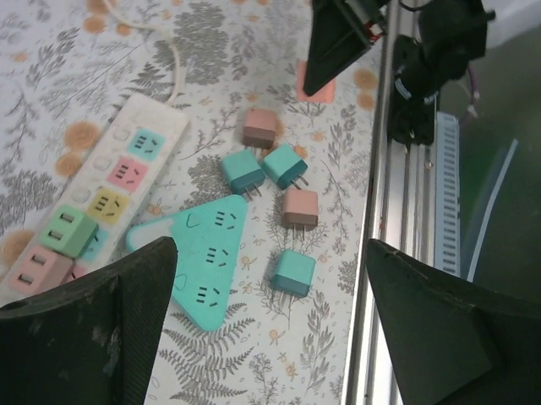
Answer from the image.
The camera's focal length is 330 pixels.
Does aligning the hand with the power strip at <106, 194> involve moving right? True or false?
False
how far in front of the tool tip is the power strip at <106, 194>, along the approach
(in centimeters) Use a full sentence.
The remaining forward travel before the fingers are even with the power strip at <106, 194> is 15.5 centimeters.
